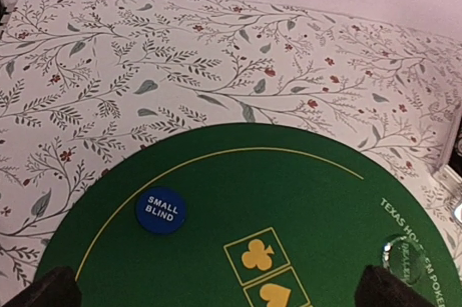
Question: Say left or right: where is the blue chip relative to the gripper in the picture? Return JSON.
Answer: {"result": "left"}

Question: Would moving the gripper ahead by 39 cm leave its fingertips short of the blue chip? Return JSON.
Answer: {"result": false}

